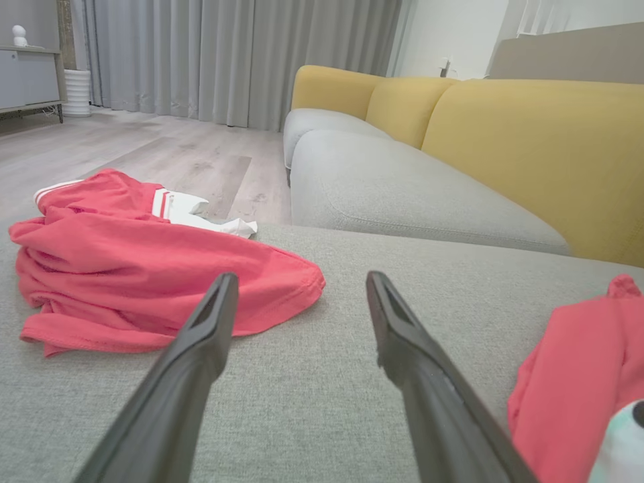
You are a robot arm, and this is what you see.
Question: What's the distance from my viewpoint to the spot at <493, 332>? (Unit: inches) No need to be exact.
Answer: It's 11 inches away.

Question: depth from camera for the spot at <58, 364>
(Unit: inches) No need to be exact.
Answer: That's 7 inches.

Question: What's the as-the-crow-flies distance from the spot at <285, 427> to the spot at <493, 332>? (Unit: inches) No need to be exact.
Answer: ~8 inches

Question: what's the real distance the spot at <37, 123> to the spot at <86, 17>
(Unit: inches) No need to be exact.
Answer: About 56 inches apart.

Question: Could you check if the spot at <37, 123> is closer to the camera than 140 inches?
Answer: yes

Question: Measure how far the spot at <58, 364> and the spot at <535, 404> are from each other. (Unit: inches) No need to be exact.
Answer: Around 11 inches, point to point.

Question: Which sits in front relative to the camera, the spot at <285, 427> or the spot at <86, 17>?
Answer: That would be the spot at <285, 427>.

